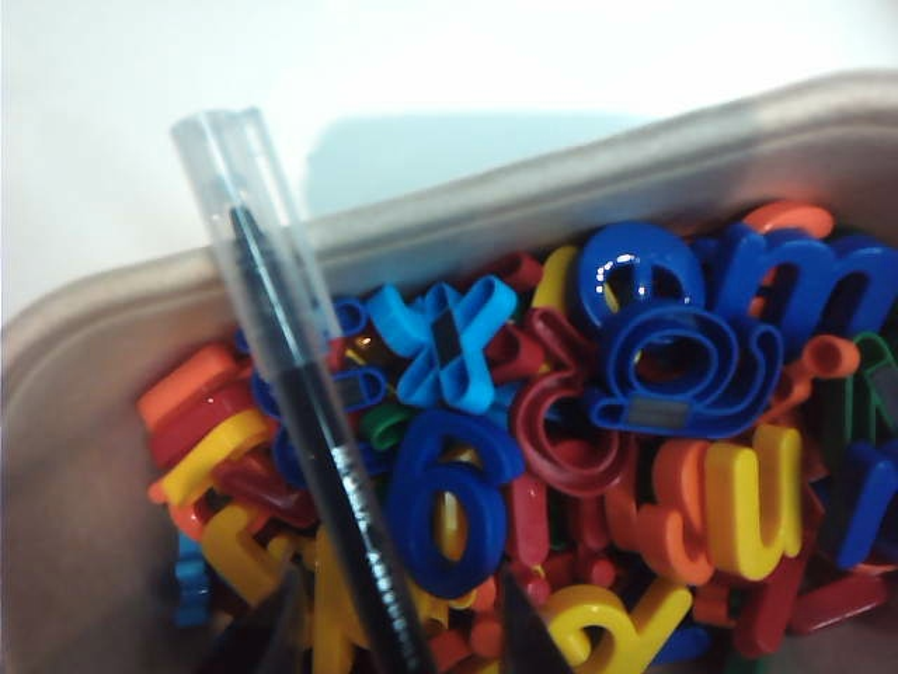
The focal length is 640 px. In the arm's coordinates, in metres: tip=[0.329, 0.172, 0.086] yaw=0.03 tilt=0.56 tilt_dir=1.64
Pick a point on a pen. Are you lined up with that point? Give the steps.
Pen: at (260, 246)
Spot straight below the gripper: (397, 583)
Offset right in the picture ≈ -0.019 m
Offset up in the picture ≈ 0.049 m
Picture right, in the arm's axes = (cos(yaw), sin(yaw)) = (cos(0.03), sin(0.03)) = (1.000, 0.030)
Picture up, in the arm's axes = (-sin(yaw), cos(yaw)) = (-0.030, 1.000)
Move = offset right * picture right + offset up * picture up = -0.019 * (1.000, 0.030) + 0.049 * (-0.030, 1.000) = (-0.020, 0.048) m
New position = tip + move = (0.329, 0.172) + (-0.020, 0.048) = (0.309, 0.220) m
Length of the move = sqrt((-0.020)^2 + 0.048^2) = 0.052 m
Lined up (within 0.02 m)? 0.052 >= 0.02, so no
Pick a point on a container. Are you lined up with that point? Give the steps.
Container: at (89, 548)
Spot straight below the gripper: (397, 583)
Offset right in the picture ≈ -0.062 m
Offset up in the picture ≈ -0.005 m (measured parallel to the ground, though from here the point appears above the landing spot)
Picture right, in the arm's axes = (cos(yaw), sin(yaw)) = (cos(0.03), sin(0.03)) = (1.000, 0.030)
Picture up, in the arm's axes = (-sin(yaw), cos(yaw)) = (-0.030, 1.000)
Move = offset right * picture right + offset up * picture up = -0.062 * (1.000, 0.030) + (-0.005) * (-0.030, 1.000) = (-0.062, -0.007) m
New position = tip + move = (0.329, 0.172) + (-0.062, -0.007) = (0.267, 0.165) m
Length of the move = sqrt((-0.062)^2 + (-0.007)^2) = 0.062 m
Lined up (within 0.02 m)? 0.062 >= 0.02, so no
